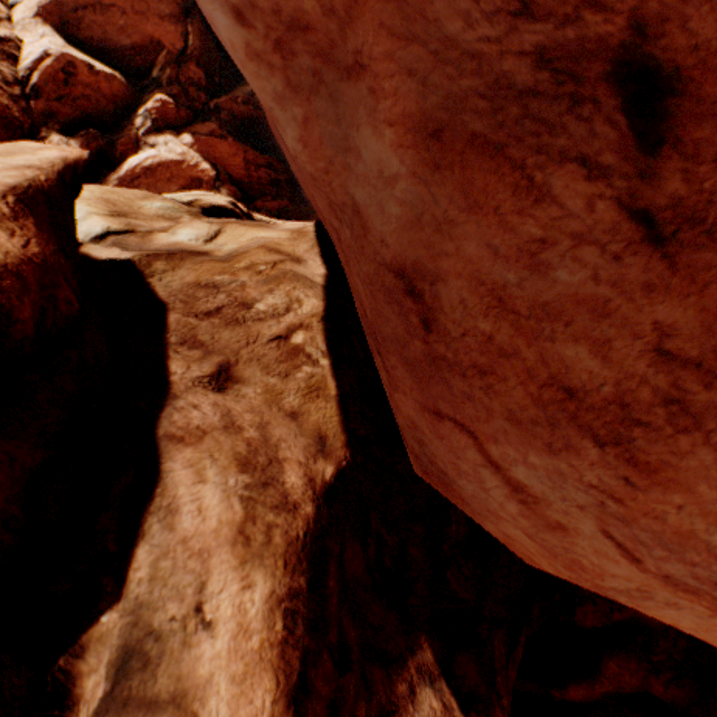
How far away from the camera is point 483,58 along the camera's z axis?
2615mm

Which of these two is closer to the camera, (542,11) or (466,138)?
(542,11)

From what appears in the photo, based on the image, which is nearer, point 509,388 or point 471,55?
point 471,55

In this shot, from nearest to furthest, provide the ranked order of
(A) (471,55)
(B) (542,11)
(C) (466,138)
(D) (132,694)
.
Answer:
1. (B) (542,11)
2. (A) (471,55)
3. (C) (466,138)
4. (D) (132,694)

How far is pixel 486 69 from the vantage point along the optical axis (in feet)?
8.77

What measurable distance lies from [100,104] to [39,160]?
56.6 ft

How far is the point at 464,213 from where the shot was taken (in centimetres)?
327

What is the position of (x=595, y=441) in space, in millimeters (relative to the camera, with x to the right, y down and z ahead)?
(1620, 560, 3288)

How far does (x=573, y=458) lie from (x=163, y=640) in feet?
12.5

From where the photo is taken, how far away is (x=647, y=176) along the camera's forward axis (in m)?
2.50

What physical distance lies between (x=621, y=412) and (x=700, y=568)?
120 cm

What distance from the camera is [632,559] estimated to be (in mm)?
3528

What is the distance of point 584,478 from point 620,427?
20.8 inches

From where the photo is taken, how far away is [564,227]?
291 centimetres

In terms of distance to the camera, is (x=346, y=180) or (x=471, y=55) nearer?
(x=471, y=55)

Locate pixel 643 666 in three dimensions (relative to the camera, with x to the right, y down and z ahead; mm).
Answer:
(5199, 5562, 9003)

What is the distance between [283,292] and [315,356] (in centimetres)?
112

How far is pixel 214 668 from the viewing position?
4.56m

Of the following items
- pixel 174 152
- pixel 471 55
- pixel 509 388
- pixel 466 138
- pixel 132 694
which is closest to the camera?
pixel 471 55

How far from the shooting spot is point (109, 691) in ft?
14.8

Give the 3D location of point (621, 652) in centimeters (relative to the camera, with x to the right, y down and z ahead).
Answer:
(497, 549, 934)

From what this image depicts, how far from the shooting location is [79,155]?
631 centimetres

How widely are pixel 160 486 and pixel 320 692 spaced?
252cm
